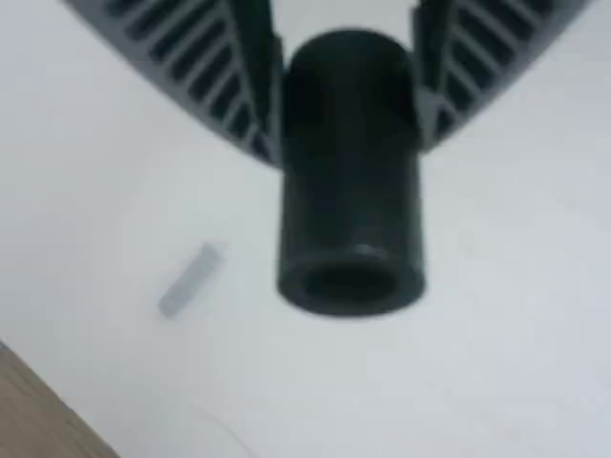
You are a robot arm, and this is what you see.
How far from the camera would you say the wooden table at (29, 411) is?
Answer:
10.1 inches
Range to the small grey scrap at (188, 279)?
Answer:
10.1 inches
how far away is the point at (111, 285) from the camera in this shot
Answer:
9.9 inches
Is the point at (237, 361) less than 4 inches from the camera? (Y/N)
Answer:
N
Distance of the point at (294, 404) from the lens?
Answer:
10.8 inches
